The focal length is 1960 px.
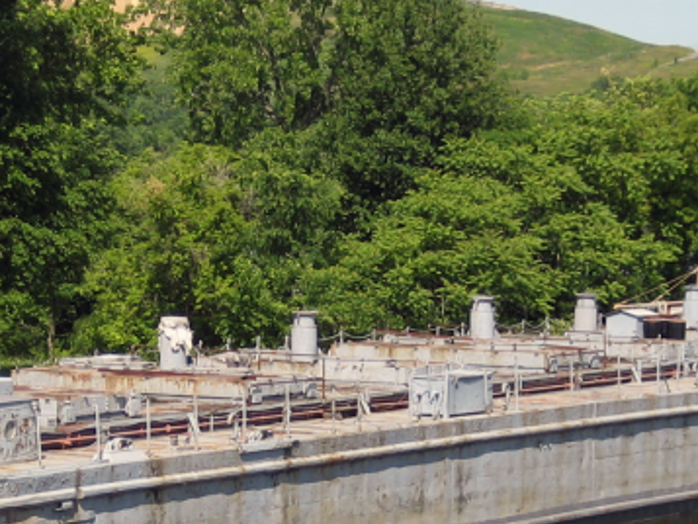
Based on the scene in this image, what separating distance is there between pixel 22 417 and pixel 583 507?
16.5 m

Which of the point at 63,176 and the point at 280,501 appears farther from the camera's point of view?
the point at 63,176

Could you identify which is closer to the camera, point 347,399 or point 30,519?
point 30,519

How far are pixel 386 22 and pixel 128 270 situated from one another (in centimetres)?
2025

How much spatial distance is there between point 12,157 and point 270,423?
61.0ft

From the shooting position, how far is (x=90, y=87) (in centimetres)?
6213

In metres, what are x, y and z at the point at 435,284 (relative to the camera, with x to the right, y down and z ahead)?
(2.75, 0.72, 63.73)

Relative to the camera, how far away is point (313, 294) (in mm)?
64327

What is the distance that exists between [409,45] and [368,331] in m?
14.7

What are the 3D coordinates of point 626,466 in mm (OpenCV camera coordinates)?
(6450, 4771, 46736)

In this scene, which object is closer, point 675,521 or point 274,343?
point 675,521

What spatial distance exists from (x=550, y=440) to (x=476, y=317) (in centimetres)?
1048

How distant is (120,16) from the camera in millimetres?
65104

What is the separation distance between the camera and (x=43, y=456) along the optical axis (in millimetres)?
34155

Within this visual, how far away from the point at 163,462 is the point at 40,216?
24.3 meters

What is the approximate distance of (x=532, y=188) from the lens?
6700 centimetres

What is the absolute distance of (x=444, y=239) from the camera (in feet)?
209

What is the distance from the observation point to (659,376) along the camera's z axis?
170 ft

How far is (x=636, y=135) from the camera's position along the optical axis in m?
75.4

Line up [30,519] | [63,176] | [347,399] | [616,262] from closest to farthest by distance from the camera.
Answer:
[30,519] → [347,399] → [63,176] → [616,262]

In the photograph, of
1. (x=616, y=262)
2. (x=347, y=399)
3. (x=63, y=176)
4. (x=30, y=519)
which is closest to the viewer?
(x=30, y=519)

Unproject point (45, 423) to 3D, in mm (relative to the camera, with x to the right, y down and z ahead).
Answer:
(-5594, 2989, 35978)

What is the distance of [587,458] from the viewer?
45.4 meters
